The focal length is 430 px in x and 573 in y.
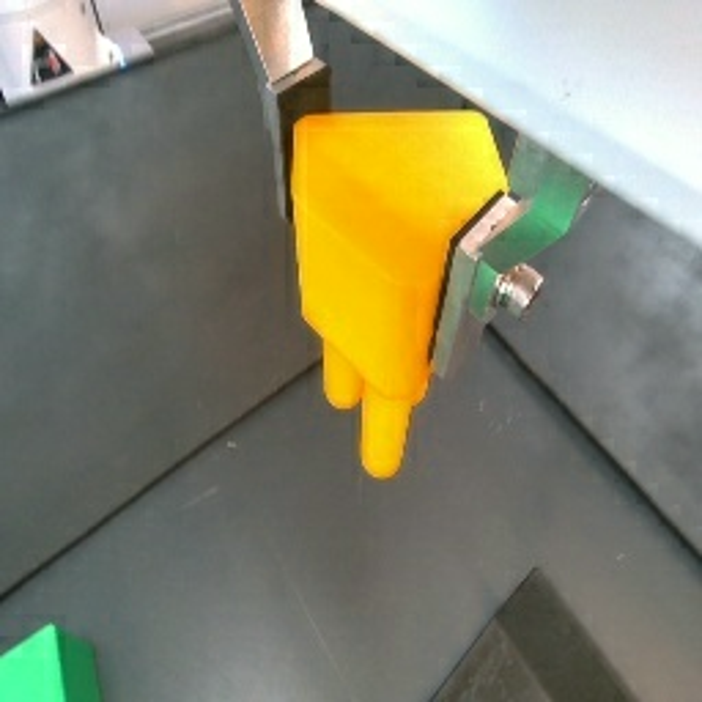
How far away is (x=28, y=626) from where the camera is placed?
0.939 ft

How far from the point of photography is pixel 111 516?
0.319m

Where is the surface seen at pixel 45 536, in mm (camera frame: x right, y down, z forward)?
(-208, 95, 297)

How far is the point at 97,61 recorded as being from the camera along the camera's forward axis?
42.8cm

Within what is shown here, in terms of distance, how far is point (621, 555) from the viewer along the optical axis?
321 millimetres

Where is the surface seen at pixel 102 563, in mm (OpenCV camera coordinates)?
(-173, 113, 306)

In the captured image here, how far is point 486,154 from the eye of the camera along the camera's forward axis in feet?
0.451

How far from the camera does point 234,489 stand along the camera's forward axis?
0.335 m

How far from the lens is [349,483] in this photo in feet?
1.117

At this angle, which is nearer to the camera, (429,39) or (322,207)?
(429,39)

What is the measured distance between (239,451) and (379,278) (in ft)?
0.851

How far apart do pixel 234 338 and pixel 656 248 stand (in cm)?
34.0

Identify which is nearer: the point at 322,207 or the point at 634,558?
the point at 322,207

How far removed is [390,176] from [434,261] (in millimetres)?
27

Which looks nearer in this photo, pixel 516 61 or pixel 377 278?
pixel 516 61

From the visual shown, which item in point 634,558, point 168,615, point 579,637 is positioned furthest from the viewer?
point 634,558

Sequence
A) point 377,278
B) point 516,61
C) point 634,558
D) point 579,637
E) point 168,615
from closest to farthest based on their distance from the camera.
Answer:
point 516,61
point 377,278
point 579,637
point 168,615
point 634,558

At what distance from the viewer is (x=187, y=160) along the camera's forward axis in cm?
32.0

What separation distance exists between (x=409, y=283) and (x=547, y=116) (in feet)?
0.167

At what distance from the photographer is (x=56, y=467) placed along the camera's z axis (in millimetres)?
296

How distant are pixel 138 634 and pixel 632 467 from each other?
379mm

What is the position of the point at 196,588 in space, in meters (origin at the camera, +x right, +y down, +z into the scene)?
(-0.103, 0.124, 0.301)

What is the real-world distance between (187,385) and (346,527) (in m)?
0.148
